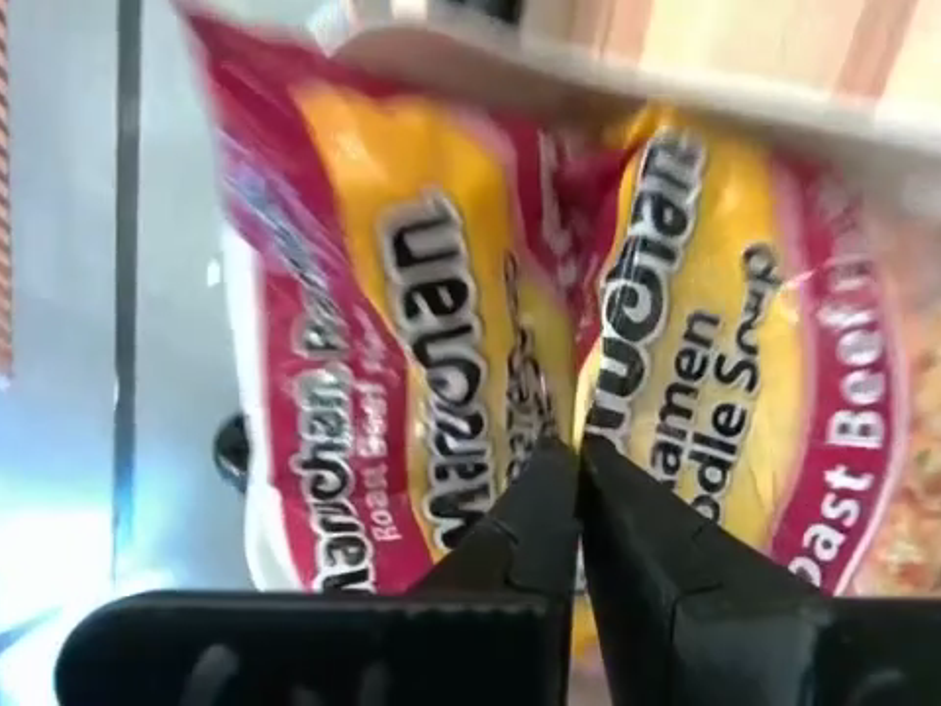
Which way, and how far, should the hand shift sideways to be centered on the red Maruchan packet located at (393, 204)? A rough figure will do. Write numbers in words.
Left three centimetres.
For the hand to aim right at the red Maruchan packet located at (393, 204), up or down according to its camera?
Up.
